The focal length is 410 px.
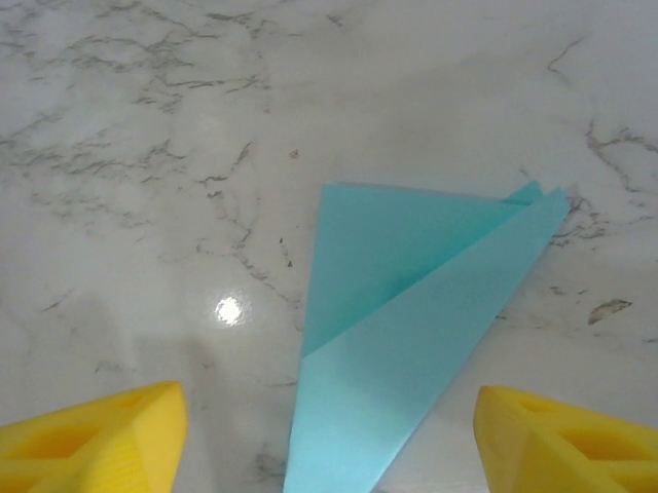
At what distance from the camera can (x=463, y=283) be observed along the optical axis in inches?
5.40

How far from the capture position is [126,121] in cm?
18.5

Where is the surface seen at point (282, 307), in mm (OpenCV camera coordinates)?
(-19, 24, 167)

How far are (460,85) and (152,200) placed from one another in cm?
13.8

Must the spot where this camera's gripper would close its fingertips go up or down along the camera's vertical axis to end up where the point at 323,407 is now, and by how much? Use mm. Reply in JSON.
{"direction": "down", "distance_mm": 24}

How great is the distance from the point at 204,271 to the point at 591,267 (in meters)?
0.15

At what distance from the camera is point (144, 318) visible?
0.606 feet

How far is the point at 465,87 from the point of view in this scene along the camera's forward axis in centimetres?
14.8

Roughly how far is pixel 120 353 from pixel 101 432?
0.14 metres

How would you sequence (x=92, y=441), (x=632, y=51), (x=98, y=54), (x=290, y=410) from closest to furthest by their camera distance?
1. (x=92, y=441)
2. (x=632, y=51)
3. (x=290, y=410)
4. (x=98, y=54)

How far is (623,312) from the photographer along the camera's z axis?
13.6 cm

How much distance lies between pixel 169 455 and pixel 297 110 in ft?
0.42

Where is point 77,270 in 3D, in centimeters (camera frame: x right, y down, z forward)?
(-12.1, 1.0, 19.4)

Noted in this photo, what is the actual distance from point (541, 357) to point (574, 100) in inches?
3.58

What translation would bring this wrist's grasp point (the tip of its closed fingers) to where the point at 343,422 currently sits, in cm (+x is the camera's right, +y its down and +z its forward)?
(0.5, 2.9, 5.9)

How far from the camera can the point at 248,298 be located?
0.17 metres

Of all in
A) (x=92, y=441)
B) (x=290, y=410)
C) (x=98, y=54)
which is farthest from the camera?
(x=98, y=54)

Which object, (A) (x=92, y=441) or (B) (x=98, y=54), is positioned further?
(B) (x=98, y=54)

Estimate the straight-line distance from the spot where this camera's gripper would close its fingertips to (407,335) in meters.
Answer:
0.06

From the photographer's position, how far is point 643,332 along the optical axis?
13.5cm

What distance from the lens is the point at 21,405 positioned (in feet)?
0.67

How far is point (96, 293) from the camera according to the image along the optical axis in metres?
0.19

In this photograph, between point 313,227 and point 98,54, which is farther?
point 98,54

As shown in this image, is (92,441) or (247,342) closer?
(92,441)

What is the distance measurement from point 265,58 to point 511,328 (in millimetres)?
144

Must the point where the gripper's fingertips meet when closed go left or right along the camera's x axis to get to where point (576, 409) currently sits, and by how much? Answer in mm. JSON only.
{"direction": "right", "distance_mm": 47}

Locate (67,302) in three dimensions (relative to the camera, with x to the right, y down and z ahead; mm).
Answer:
(-128, 26, 196)
